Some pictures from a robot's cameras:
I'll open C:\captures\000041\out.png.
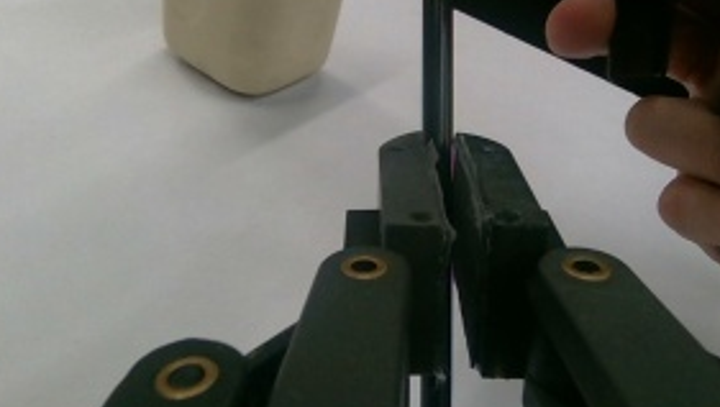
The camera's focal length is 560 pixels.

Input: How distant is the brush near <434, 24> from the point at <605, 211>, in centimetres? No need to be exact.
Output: approx. 26cm
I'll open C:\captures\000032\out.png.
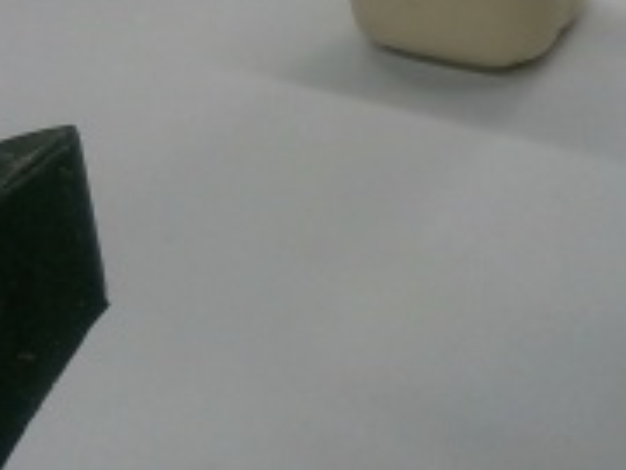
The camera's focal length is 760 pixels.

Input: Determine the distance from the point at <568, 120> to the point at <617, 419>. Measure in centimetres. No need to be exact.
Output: approx. 11cm
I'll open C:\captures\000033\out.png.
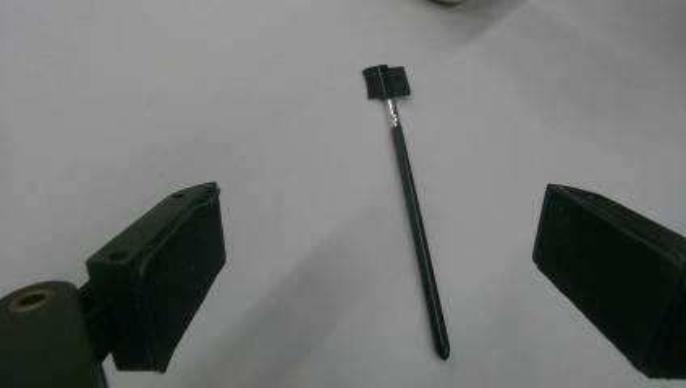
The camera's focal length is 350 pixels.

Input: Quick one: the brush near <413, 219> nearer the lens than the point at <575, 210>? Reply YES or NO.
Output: NO
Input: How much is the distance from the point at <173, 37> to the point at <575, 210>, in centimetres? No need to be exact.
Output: approx. 23cm
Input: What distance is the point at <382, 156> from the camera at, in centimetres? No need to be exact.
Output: approx. 19cm
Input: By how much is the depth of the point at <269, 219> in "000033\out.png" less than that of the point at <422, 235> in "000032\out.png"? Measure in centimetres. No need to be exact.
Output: 5cm
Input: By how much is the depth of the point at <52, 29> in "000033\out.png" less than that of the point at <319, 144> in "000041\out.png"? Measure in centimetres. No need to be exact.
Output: 10cm
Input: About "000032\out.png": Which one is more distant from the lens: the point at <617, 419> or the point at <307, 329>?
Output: the point at <307, 329>
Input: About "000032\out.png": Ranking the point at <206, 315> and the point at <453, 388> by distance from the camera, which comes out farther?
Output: the point at <206, 315>
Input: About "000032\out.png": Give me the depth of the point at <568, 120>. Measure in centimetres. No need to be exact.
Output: approx. 24cm
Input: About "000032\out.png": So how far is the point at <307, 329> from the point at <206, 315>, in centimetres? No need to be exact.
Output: approx. 3cm
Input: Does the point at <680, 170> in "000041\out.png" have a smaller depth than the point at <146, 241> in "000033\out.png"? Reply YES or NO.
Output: NO
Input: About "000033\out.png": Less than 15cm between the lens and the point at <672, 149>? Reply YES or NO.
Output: NO
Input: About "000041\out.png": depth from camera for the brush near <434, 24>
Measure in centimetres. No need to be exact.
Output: approx. 10cm
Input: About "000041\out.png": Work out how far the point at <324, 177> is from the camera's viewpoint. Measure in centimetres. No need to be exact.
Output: approx. 29cm
